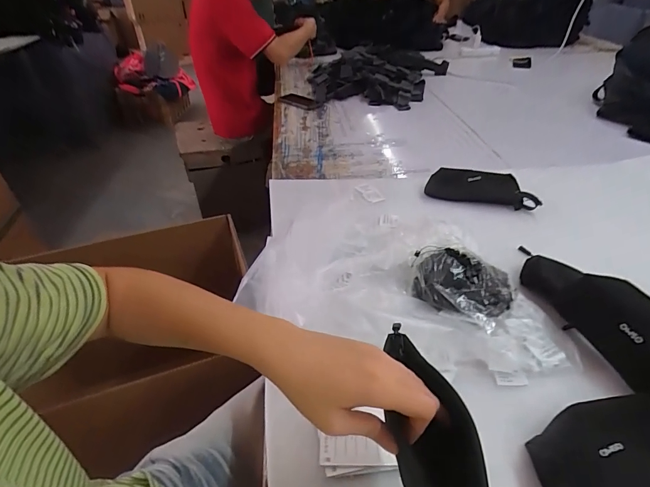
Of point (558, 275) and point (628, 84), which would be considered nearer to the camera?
point (558, 275)

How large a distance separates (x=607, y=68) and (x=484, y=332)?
1.27 metres

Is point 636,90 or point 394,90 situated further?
point 394,90

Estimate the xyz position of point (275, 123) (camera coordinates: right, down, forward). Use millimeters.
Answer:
(-162, -389, 1228)

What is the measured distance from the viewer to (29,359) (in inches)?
11.16

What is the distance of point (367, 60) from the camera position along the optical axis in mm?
1436

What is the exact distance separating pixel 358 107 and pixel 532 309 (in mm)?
1065

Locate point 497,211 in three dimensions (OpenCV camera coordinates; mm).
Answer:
(367, -69, 801)

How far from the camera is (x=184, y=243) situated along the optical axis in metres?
1.13

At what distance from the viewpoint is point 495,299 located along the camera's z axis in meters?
0.54

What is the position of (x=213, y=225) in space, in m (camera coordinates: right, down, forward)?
(-0.321, -0.052, 1.090)

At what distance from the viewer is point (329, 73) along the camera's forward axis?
60.24 inches

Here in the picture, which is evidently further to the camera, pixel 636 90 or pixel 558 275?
pixel 636 90

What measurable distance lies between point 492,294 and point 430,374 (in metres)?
0.27

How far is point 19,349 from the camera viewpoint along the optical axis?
272mm

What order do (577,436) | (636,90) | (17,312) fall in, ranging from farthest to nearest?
(636,90)
(577,436)
(17,312)

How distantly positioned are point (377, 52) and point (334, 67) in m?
0.28

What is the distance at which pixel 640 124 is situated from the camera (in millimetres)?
1084

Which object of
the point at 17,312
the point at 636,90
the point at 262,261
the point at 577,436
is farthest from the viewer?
the point at 636,90

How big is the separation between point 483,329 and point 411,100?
1.09 meters

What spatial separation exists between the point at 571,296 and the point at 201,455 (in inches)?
20.98

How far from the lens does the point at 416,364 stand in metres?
0.33

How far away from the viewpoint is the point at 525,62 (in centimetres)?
179.4
